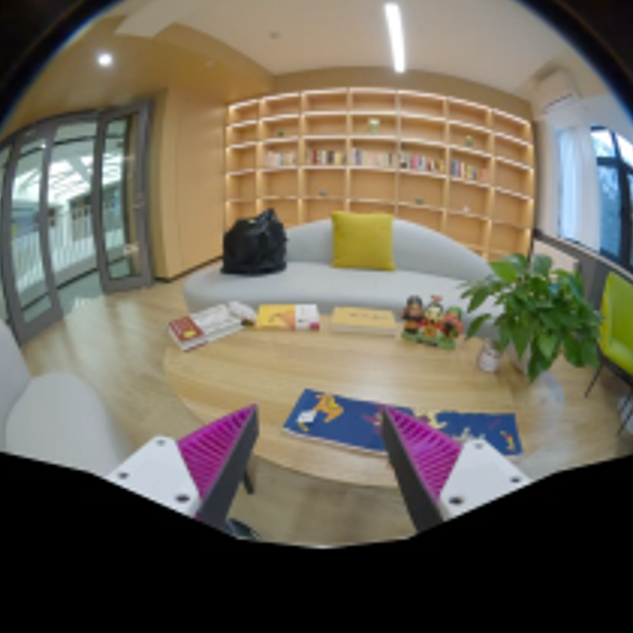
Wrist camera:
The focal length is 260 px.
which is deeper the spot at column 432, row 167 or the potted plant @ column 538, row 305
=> the spot at column 432, row 167
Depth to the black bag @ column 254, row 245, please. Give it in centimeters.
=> ~135.7 cm
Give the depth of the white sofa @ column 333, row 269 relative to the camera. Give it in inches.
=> ~62.7 in
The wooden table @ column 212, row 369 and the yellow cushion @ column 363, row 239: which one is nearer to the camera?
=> the wooden table
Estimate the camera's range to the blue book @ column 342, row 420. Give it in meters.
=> ~0.491 m
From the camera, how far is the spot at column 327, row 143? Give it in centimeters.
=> ~267.9 cm
